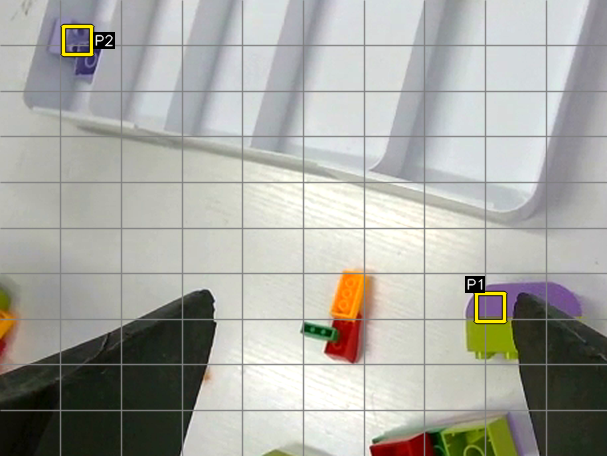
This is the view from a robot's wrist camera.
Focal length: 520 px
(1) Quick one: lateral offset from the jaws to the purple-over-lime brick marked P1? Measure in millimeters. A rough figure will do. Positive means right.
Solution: +68
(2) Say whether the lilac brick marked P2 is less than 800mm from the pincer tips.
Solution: yes
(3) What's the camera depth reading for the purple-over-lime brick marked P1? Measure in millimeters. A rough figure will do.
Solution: 298
